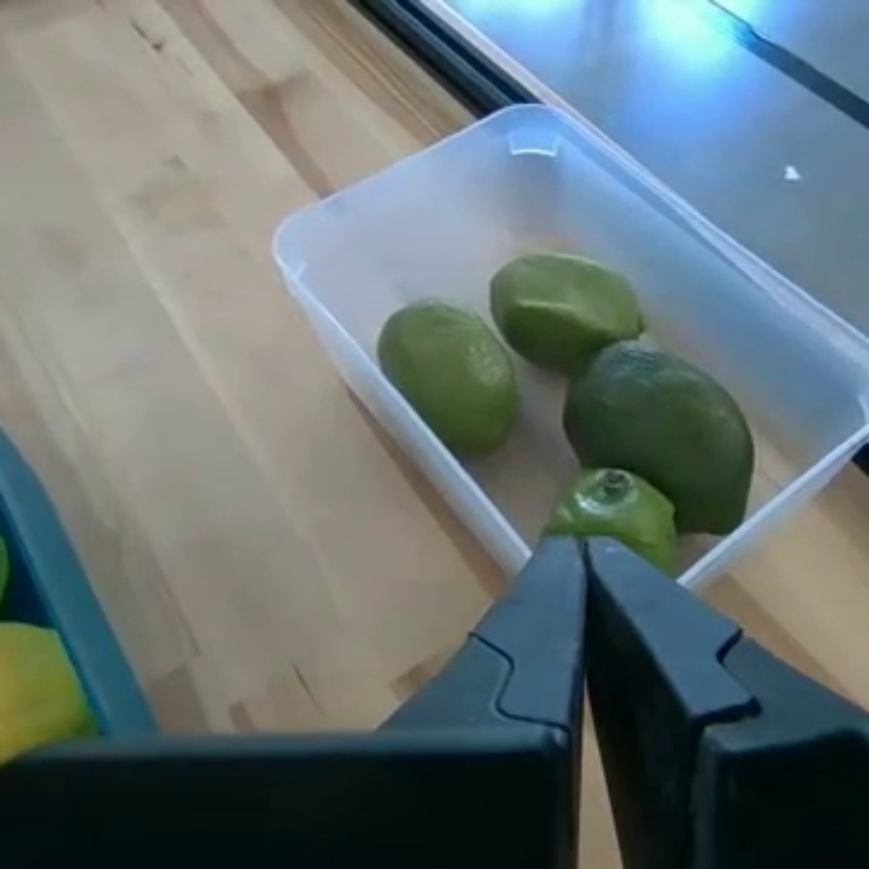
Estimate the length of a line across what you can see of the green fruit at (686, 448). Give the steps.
True size ≈ 6.5 cm
Opposite edges: (583, 377), (746, 489)
Apparent size = √((746 − 583)² + (489 − 377)²) = 198 px
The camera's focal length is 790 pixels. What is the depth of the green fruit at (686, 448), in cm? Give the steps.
Depth = focal length × true size / apparent size = 790 × 6.5 / 198 = 25.9 cm
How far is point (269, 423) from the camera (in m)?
0.31
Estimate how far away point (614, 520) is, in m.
0.23
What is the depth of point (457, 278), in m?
0.34
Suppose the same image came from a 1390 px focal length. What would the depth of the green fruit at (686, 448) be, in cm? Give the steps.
Depth = focal length × true size / apparent size = 1390 × 6.5 / 198 = 45.6 cm
